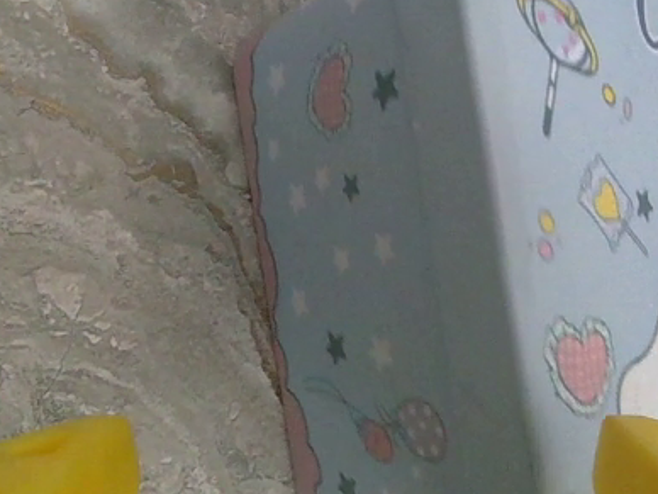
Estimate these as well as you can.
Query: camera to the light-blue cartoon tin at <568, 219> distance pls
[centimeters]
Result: 10.4 cm.
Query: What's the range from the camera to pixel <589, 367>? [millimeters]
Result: 106 mm.
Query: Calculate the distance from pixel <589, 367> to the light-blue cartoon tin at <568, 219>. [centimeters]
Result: 2.4 cm.
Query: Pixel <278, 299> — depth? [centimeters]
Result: 15.4 cm.
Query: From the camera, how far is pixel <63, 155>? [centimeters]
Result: 13.3 cm.
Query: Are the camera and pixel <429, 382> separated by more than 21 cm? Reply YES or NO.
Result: NO.
